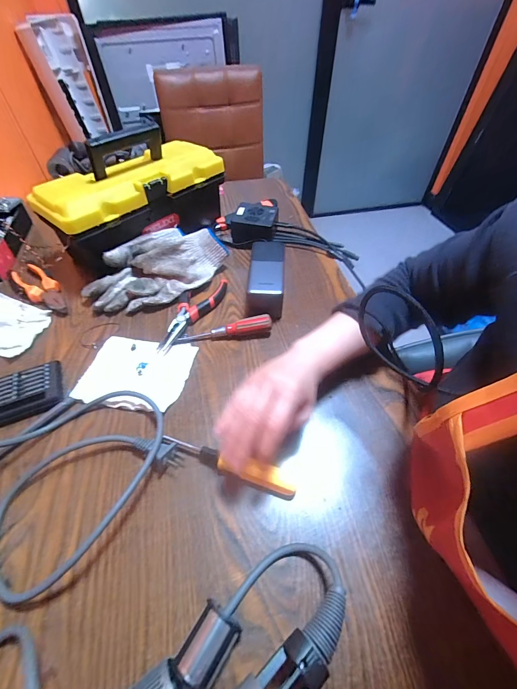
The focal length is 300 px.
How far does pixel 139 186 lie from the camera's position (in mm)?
460

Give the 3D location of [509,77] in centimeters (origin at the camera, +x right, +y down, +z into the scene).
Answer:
(117.6, -124.9, 142.0)

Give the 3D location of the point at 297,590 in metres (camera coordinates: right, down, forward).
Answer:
(0.032, 0.207, 0.255)

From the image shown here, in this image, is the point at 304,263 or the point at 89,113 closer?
the point at 304,263

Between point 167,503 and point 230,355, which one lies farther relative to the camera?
point 230,355

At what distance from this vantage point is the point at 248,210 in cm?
56.5

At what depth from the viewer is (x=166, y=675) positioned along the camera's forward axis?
0.203 metres

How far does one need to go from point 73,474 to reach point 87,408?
0.241ft

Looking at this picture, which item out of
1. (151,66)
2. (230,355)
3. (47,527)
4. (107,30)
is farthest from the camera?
(151,66)

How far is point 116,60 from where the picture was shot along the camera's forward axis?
1203 mm

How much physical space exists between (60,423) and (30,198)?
349 millimetres

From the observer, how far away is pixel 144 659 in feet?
0.745

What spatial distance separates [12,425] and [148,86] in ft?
5.293

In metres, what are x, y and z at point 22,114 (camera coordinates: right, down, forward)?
(-0.907, -0.885, 1.167)

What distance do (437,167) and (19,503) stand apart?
2476 millimetres

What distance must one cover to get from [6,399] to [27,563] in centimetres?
18.0

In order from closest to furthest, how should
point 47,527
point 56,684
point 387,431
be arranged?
point 56,684 → point 47,527 → point 387,431

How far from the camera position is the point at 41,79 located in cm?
103.3

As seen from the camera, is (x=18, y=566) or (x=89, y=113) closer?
(x=18, y=566)

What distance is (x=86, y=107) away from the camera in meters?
1.145

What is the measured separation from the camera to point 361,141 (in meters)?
1.803

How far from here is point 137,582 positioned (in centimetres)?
25.8

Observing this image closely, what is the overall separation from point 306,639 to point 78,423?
30.0cm
